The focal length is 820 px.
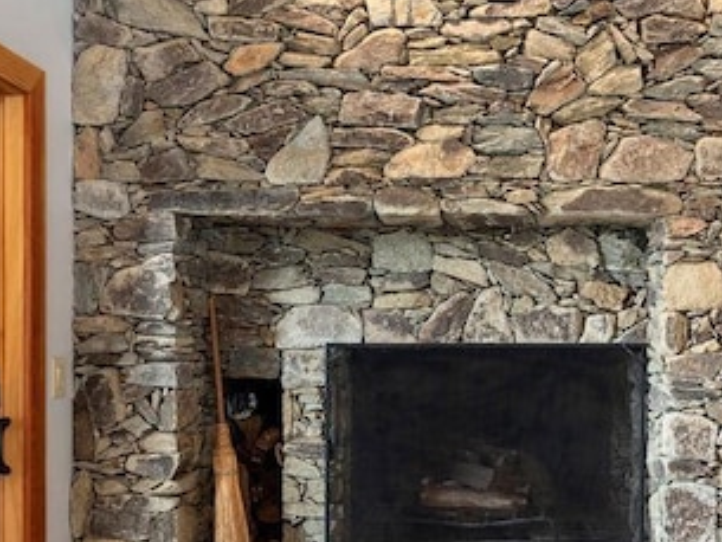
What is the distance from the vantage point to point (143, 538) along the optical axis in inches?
97.3

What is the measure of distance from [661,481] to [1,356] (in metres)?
1.95

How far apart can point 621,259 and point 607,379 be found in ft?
1.33

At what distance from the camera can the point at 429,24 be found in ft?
8.48

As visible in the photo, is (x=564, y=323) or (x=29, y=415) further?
(x=564, y=323)

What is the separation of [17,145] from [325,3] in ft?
3.27

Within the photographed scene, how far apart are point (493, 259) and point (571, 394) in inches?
20.7

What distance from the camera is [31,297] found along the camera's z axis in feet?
7.51

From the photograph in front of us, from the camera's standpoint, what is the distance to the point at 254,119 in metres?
2.58

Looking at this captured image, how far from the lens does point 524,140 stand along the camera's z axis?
8.26ft

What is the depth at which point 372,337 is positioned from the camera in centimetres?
276

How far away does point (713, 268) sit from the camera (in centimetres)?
244

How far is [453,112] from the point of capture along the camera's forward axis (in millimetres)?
2549

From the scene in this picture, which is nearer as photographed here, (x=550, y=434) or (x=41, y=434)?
(x=41, y=434)

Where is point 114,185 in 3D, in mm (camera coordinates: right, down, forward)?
(-739, -251, 2569)

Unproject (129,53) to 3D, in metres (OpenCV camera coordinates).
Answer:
(-0.69, -0.65, 2.60)

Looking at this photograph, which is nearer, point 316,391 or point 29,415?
point 29,415

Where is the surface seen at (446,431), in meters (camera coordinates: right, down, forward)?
(0.29, 0.55, 2.75)

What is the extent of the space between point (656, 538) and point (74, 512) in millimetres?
1808

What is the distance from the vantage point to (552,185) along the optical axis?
2.49 meters

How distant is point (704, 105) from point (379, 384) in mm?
1340
